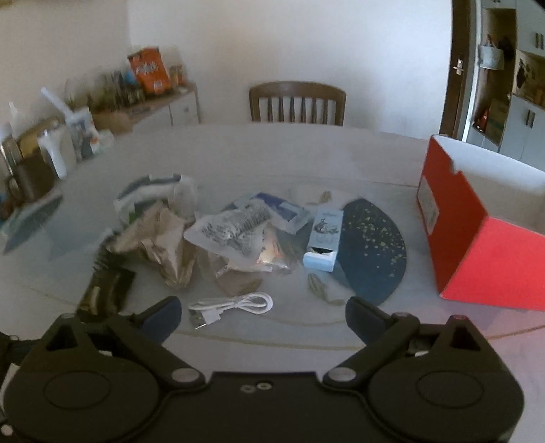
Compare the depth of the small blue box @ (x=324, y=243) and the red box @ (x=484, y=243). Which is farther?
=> The small blue box
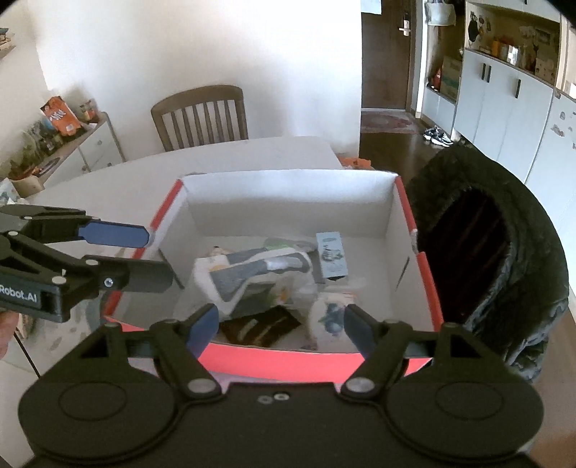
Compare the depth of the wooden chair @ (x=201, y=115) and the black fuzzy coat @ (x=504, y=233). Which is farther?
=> The wooden chair
